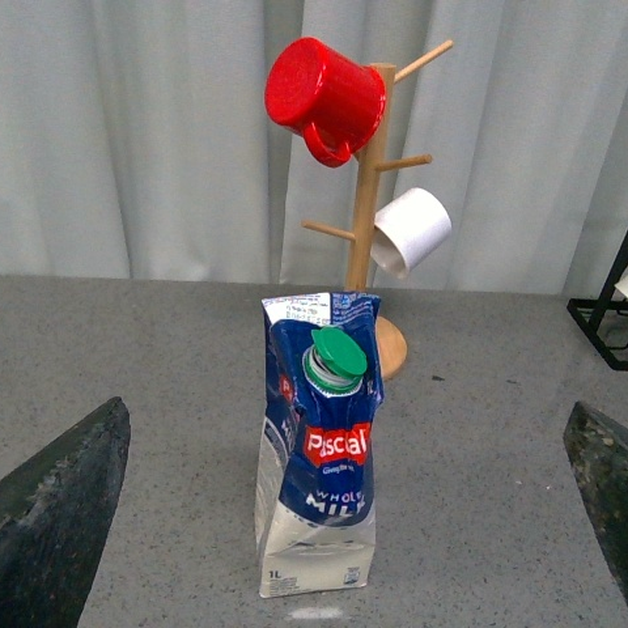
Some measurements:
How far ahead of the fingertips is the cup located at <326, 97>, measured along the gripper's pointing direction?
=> Roughly 332 millimeters
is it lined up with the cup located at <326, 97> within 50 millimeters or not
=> Yes
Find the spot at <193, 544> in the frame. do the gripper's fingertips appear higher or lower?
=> Higher
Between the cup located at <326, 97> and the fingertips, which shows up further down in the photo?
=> The fingertips
